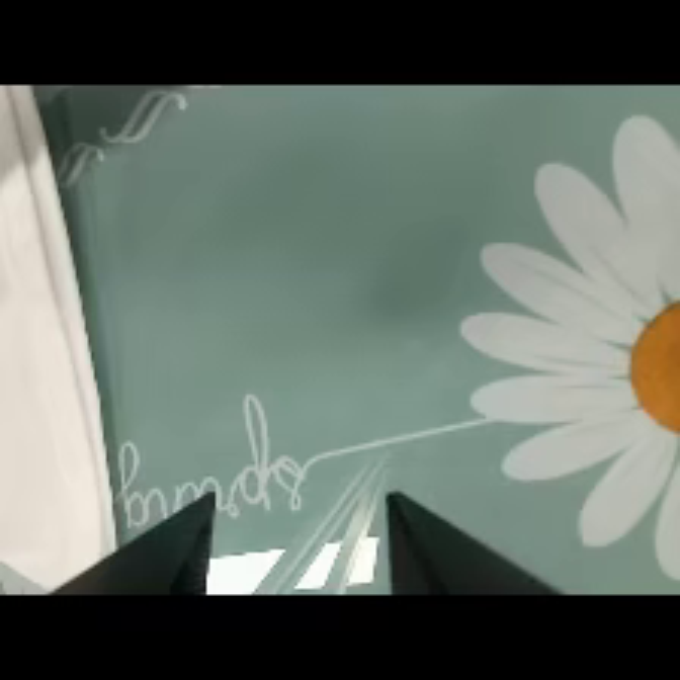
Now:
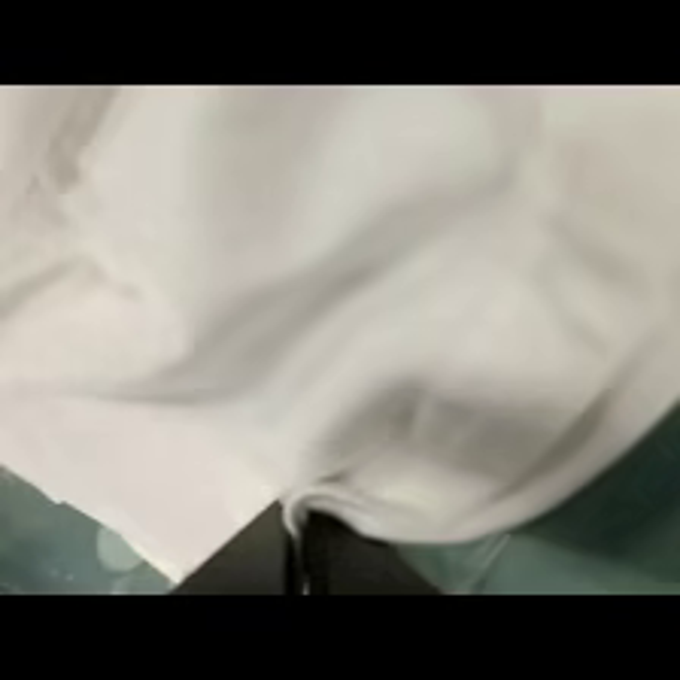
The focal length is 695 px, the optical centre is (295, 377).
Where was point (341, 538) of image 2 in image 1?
on the gripper
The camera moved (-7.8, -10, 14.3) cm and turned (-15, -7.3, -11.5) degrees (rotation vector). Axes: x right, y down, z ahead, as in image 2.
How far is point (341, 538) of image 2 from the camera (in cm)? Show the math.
Same point in image 1: it moves with the camera, so can't triangulate
Depth ≈ 15.9 cm
